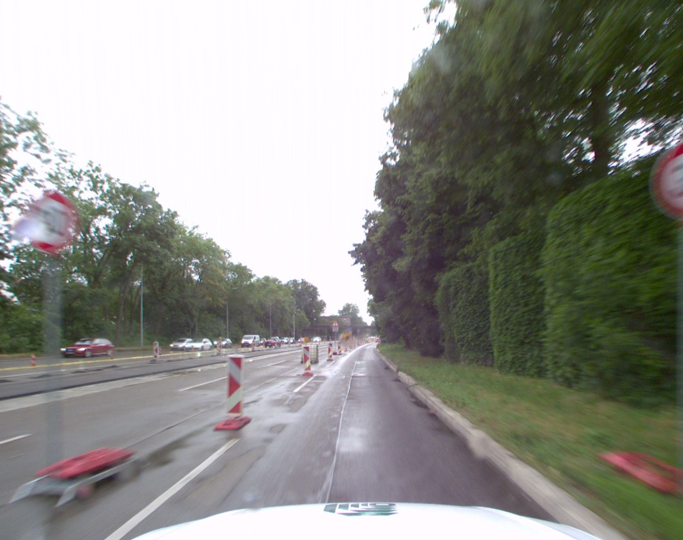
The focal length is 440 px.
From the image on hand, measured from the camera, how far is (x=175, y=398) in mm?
11029

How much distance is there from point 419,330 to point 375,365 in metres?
5.55

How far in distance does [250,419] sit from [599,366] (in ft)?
20.5

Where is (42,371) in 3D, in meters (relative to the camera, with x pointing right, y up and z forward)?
(-13.45, -4.56, 19.81)

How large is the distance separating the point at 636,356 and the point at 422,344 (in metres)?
20.5

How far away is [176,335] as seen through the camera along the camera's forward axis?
57739 millimetres

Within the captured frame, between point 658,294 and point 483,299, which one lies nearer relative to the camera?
point 658,294

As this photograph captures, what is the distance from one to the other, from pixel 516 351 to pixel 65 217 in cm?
1252

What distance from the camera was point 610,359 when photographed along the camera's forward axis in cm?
719

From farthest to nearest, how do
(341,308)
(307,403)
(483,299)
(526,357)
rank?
1. (341,308)
2. (483,299)
3. (526,357)
4. (307,403)

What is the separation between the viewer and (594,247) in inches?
303

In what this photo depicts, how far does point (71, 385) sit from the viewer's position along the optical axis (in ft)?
46.4

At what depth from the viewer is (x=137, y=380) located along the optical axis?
50.7 ft

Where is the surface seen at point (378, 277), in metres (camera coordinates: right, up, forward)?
(2.28, -0.57, 27.11)

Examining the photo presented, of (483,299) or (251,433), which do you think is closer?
(251,433)

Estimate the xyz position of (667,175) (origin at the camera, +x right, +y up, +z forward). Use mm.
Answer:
(2505, 702, 3439)

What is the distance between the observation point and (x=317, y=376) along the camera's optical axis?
1687cm

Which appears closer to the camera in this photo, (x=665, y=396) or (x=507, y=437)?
(x=507, y=437)

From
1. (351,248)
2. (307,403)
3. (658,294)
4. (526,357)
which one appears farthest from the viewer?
(351,248)

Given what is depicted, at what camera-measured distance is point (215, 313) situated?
2984 inches

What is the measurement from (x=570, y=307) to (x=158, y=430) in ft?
25.4

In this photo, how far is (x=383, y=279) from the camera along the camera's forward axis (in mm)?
28222

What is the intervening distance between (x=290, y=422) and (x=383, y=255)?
22375 mm
